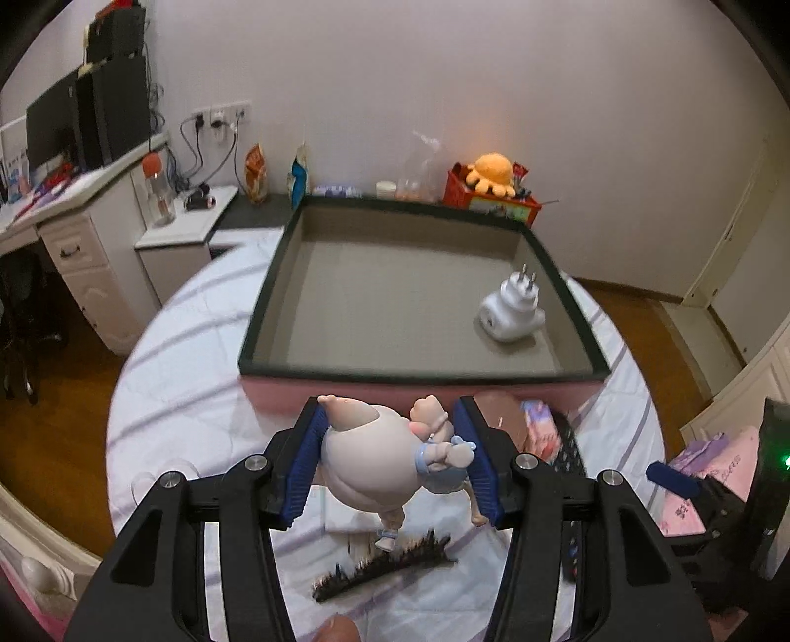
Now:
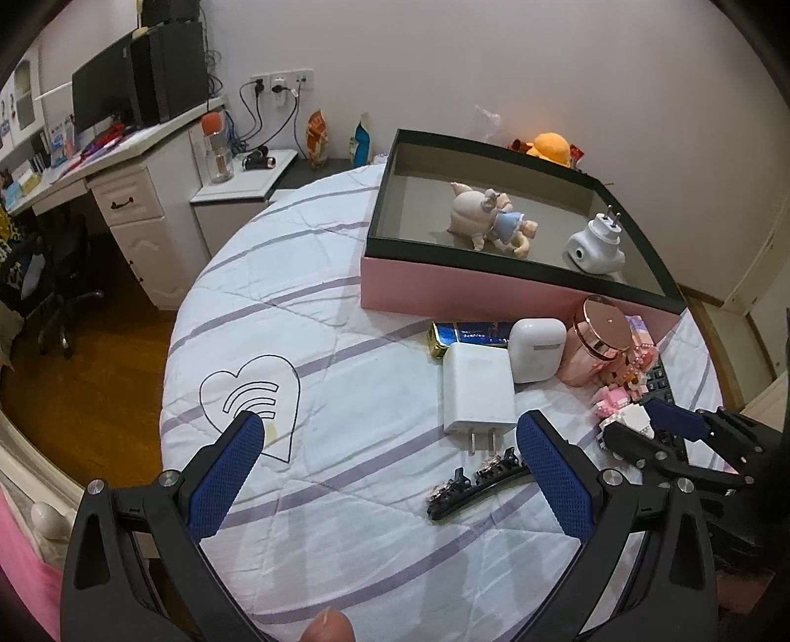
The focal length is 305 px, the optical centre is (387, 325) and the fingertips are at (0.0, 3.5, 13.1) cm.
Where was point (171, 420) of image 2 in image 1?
[115, 511]
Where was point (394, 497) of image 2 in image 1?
[286, 582]
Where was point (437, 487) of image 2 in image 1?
[319, 577]
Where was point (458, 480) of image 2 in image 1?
[336, 575]
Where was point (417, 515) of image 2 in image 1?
[306, 597]
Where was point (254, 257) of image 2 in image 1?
[164, 355]
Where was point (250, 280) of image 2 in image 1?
[161, 381]
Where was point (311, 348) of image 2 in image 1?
[211, 454]
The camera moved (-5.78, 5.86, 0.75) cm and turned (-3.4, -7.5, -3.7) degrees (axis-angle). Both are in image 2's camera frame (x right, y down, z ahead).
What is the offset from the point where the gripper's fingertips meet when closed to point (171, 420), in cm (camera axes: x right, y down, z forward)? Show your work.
Match in image 1: (115, 511)
Lens distortion: too large to triangulate
Depth ≈ 15.0 cm
Right of the camera ≈ -13.7 cm
Down from the camera ≈ 6.0 cm
Offset = (right, down, depth) - fingertips = (-13.7, 6.0, 15.0) - (0.0, 3.5, 13.1) = (-13.7, 2.5, 1.9) cm
If I closed now, would that point be between the fingertips? no
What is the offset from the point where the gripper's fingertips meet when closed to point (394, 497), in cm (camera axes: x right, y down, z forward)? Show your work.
Match in image 1: (286, 582)
Lens distortion: too large to triangulate
Depth ≈ 13.8 cm
Right of the camera ≈ 0.4 cm
Down from the camera ≈ 8.8 cm
Offset = (right, down, depth) - fingertips = (0.4, 8.8, 13.8) - (0.0, 3.5, 13.1) = (0.4, 5.3, 0.7) cm
If I closed now, would that point be between the fingertips? no
